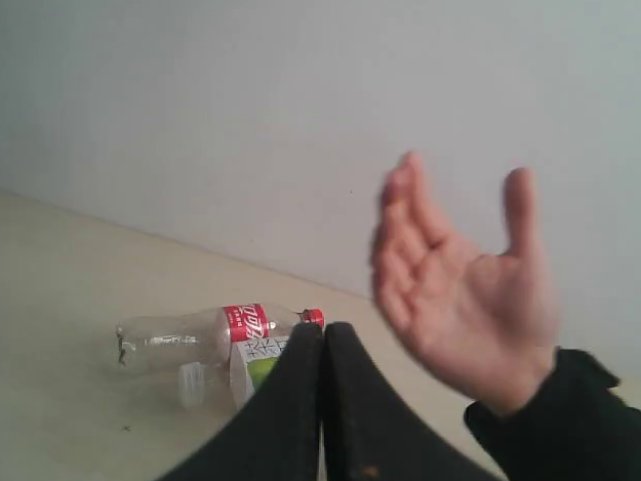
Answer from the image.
Along the camera's viewing axis, pixel <212, 360> is 60 centimeters out.
The scene depth at pixel <315, 171> is 74 centimeters.
Relative to the camera, pixel <619, 209> sits at a depth of 62 centimeters.
